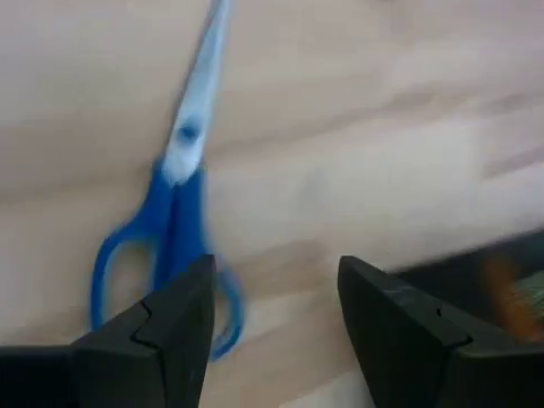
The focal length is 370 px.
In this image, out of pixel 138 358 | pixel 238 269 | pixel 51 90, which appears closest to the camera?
pixel 138 358

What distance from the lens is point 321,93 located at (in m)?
0.208

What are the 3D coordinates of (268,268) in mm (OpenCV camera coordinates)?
(-3, 35, 199)

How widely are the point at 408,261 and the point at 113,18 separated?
21.3 cm

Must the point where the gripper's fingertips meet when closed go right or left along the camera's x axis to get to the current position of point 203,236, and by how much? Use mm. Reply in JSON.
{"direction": "left", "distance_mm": 36}

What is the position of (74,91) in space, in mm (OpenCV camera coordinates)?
(-89, -51, 159)

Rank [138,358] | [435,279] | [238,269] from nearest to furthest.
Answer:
[138,358], [238,269], [435,279]

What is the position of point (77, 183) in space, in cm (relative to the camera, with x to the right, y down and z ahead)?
(-8.8, -1.0, 16.0)

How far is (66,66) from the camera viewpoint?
0.157m

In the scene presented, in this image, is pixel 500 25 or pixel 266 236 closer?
pixel 266 236

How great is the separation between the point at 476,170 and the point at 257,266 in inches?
6.58

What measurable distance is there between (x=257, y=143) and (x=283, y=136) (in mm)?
16

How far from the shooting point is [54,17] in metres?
0.155

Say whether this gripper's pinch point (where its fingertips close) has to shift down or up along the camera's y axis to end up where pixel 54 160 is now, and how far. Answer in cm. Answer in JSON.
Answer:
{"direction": "up", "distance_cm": 4.0}

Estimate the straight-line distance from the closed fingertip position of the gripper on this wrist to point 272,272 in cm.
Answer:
9.2

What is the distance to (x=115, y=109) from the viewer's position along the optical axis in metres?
0.166

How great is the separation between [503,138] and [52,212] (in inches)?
11.22

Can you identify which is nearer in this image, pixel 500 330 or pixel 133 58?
pixel 500 330

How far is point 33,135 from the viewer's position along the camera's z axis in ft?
0.501

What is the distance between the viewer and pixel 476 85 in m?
0.254

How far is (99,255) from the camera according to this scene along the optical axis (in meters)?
0.161

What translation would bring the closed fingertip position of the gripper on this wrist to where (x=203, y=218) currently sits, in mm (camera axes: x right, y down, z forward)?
(-37, -13, 71)

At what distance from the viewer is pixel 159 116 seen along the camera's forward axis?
0.174 metres

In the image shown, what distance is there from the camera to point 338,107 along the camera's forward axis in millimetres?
213

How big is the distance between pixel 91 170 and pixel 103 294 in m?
0.057

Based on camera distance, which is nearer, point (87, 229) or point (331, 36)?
point (87, 229)

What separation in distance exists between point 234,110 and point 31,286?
126 mm
